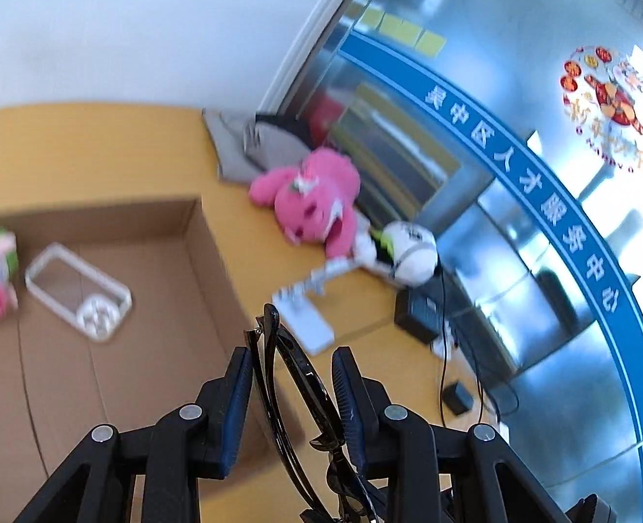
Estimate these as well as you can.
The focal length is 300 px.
depth from camera for the spot at (422, 410)
(A) 0.775 m (B) 0.469 m (C) 0.284 m (D) 0.172 m
B
What's the camera's distance to the spot at (207, 101)?
(A) 0.791 m (B) 4.999 m (C) 1.463 m (D) 2.704 m
A
Tell me the distance from the viewpoint to the spot at (512, 389).
(A) 1.102 m (B) 0.587 m
B
Find the depth of the spot at (105, 384).
(A) 0.110 m (B) 0.491 m (C) 0.232 m (D) 0.052 m
C
The spot at (96, 275) is how far from the camera?
(A) 0.295 m (B) 0.066 m (C) 0.031 m (D) 0.139 m
A
What is the distance between the camera and the spot at (152, 334)?
(A) 0.302 m (B) 0.594 m
A
What depth would a depth sensor at the camera report for the spot at (536, 253)?
(A) 0.545 m (B) 0.377 m
A
